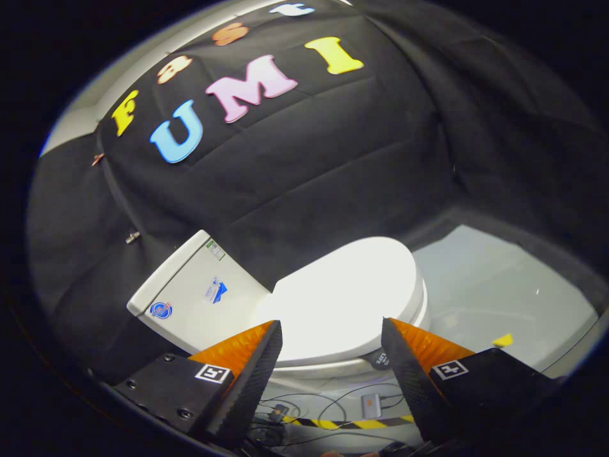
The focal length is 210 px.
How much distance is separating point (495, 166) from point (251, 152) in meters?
1.081

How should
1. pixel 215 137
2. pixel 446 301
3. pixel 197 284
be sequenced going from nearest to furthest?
1. pixel 197 284
2. pixel 446 301
3. pixel 215 137

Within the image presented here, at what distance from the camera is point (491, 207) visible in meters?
0.703

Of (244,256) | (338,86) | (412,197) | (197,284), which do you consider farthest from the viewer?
(244,256)

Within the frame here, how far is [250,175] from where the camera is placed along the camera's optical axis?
92.1 cm

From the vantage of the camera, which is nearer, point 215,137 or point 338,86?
point 338,86

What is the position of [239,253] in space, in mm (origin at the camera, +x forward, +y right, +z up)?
(1153, -383, -161)

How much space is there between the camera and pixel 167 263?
425mm

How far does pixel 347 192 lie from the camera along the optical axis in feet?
3.143

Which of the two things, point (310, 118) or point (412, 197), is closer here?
point (310, 118)

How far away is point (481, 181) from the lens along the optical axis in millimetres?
679

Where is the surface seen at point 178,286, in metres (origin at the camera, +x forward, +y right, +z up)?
(0.414, -0.315, -0.158)

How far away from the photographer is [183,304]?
39.4cm

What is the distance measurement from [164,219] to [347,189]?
1070 mm

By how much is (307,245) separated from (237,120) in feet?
2.694

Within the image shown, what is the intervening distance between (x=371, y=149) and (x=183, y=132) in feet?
3.104

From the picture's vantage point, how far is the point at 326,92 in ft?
2.322

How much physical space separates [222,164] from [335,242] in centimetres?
75.1

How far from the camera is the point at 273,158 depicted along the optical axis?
879 millimetres

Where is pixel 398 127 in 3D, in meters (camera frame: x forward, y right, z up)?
(0.771, 0.418, 0.544)

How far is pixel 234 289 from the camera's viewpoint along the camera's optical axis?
1.859 ft

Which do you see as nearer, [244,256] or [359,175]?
[359,175]

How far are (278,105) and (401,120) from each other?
56.7 centimetres
